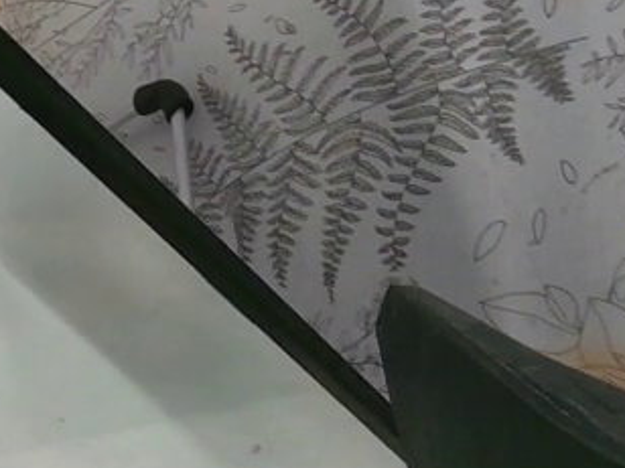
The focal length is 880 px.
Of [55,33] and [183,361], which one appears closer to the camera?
[183,361]

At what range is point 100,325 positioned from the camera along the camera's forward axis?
173 mm

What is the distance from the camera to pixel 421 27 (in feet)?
0.847

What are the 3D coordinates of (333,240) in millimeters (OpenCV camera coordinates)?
(5, 2, 267)

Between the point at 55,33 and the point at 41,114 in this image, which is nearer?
the point at 41,114

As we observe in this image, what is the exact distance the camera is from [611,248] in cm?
22.4

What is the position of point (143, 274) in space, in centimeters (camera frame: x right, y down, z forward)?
(-3.1, 0.7, 15.7)

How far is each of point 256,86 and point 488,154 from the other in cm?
8.4

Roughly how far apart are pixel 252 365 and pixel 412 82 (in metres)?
0.116

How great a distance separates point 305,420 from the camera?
186 millimetres

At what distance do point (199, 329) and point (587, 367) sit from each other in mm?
103

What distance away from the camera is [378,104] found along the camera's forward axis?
0.865 ft

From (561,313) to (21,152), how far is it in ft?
0.473

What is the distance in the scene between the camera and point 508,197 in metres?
0.239

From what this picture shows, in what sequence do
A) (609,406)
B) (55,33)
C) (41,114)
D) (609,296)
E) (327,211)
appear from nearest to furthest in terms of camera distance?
(609,406) < (41,114) < (609,296) < (327,211) < (55,33)

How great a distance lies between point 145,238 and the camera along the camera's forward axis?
0.149 meters

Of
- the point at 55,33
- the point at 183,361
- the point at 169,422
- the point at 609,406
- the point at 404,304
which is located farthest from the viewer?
the point at 55,33

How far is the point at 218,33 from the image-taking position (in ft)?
0.991

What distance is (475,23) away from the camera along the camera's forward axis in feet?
0.818

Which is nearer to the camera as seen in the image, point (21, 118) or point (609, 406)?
point (609, 406)

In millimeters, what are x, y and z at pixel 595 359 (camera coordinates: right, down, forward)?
(65, 29, 224)

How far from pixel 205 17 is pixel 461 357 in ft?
0.701

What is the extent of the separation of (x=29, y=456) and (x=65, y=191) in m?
0.115
